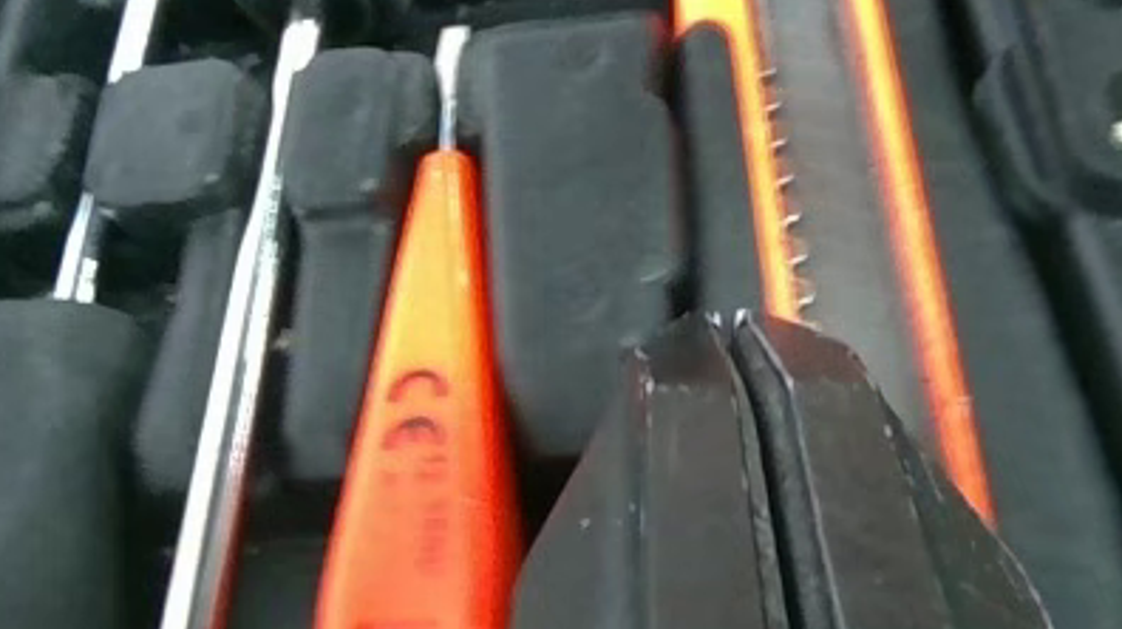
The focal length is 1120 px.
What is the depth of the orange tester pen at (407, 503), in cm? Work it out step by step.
Physical span ≈ 1.6 cm
Opposite edges: (340, 496), (520, 517)
Span in the image = √((520 − 340)² + (517 − 496)²) = 181 px
Distance = focal length × physical span / span in the image = 1120 × 1.6 / 181 = 9.9 cm
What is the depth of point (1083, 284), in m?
0.102
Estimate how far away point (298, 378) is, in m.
0.110
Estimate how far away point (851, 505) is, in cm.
6.7
